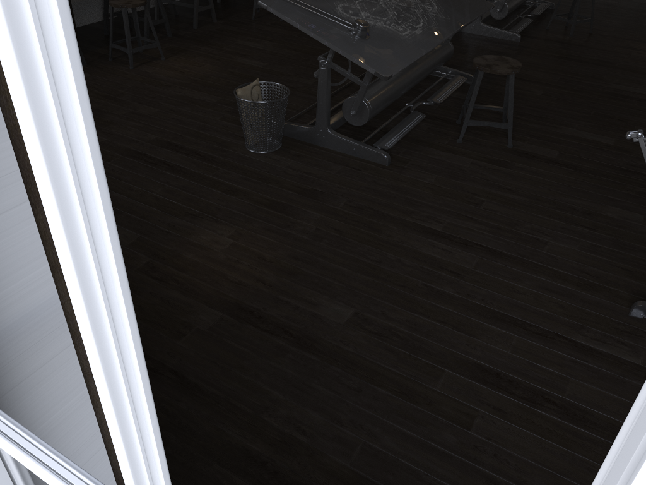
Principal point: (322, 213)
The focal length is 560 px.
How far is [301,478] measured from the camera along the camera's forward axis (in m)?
1.77

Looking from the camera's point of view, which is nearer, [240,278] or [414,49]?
[240,278]

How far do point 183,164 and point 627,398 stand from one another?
8.60 ft

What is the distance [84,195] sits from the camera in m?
0.28

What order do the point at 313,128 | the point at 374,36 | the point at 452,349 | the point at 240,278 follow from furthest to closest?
the point at 313,128 > the point at 374,36 > the point at 240,278 > the point at 452,349

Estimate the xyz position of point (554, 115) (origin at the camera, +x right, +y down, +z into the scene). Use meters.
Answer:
(1.77, -0.75, 4.27)

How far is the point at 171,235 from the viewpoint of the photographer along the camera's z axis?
283cm

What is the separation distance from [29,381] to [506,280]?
2236 mm

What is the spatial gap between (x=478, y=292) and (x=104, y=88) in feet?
11.2

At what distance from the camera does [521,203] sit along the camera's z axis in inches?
125

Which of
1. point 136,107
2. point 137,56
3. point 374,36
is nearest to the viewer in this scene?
point 374,36

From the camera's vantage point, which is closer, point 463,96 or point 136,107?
point 136,107

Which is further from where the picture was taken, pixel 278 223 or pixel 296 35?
pixel 296 35

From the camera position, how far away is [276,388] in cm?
206

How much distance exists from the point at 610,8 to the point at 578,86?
3.29 metres

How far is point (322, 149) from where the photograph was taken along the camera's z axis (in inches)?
145

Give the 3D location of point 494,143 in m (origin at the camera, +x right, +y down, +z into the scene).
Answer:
(1.18, -0.48, 3.84)

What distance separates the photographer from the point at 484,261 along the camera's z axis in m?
2.73

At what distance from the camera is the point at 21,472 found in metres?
0.70

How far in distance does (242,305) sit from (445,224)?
3.94ft

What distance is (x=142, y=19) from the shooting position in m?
5.52

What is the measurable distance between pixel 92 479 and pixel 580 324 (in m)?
2.29

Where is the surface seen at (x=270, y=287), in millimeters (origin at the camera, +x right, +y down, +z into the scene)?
(-235, 336, 2526)
